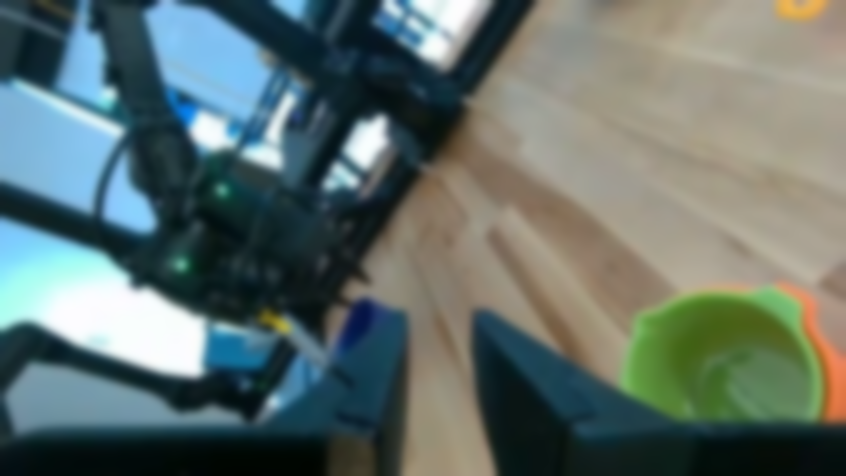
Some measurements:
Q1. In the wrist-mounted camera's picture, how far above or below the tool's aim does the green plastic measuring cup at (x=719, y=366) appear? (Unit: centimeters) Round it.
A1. 9 cm down.

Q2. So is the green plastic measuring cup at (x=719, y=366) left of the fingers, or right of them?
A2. Right.

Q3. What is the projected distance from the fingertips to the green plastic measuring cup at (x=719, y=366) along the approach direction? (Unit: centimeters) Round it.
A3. About 11 cm.

